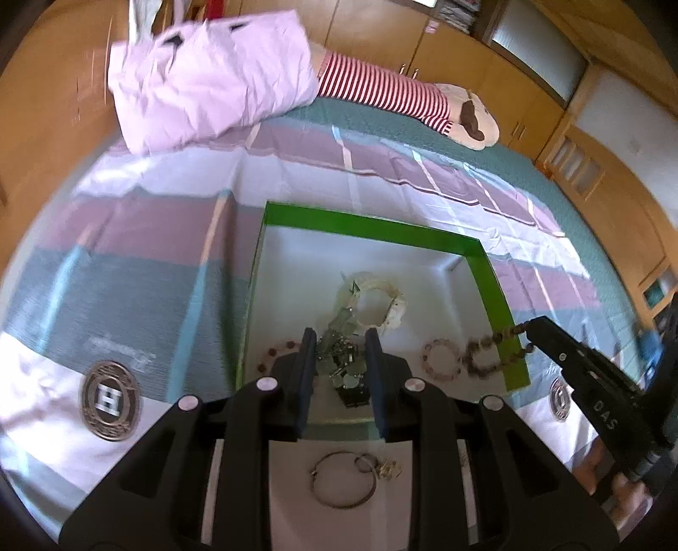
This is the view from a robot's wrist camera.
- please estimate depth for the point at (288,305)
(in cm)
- The distance between the lens and the point at (288,305) is 27.1 cm.
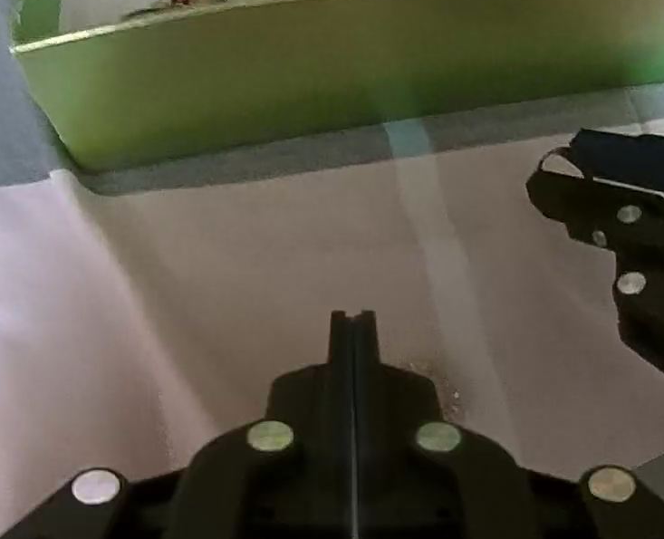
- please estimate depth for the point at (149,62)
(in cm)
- The distance between the lens and the point at (149,62) is 13.9 cm.
